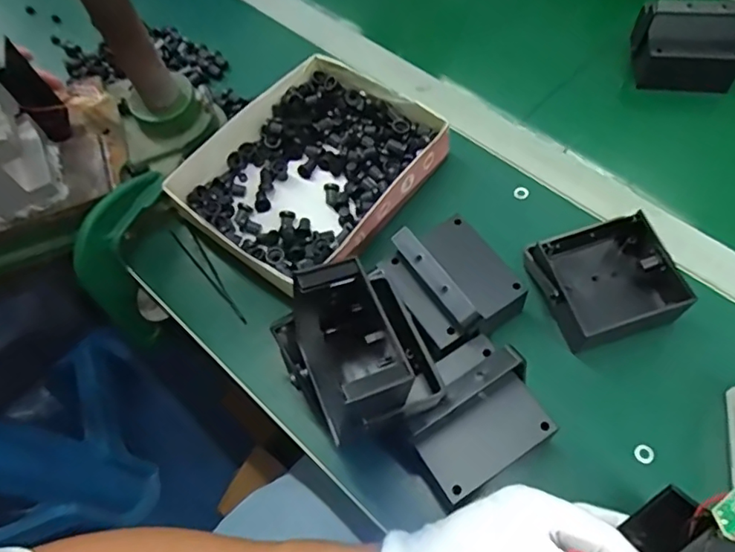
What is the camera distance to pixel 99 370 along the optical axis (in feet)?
3.598

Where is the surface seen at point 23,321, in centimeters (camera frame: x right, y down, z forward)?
(-41.1, 5.4, 66.4)

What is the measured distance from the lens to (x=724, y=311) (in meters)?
0.392

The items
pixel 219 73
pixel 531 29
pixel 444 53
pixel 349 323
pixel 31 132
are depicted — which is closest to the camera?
pixel 349 323

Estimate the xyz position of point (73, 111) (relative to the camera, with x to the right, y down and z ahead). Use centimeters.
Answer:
(-25.6, -14.4, 48.4)

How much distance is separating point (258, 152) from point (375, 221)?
140 mm

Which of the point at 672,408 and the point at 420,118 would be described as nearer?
the point at 672,408

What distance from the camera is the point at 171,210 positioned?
0.481 metres

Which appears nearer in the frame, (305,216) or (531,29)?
(305,216)

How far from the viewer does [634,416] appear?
1.258 ft

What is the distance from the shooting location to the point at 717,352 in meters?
0.389

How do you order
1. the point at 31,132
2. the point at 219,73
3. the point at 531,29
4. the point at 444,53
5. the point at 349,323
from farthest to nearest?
the point at 444,53 → the point at 531,29 → the point at 219,73 → the point at 31,132 → the point at 349,323

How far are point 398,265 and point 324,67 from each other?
0.754 feet

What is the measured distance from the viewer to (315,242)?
0.460 m

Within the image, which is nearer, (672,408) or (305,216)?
(672,408)

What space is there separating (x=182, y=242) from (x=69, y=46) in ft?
1.021

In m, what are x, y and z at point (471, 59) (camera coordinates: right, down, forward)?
(0.189, -0.392, 0.979)

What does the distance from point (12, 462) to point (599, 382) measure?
33.05 inches

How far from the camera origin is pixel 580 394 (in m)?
0.397

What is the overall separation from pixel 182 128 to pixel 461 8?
600 millimetres

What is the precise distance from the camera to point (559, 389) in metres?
0.400

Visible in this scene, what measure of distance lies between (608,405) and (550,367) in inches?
1.86

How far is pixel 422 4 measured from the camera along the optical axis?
0.882 m
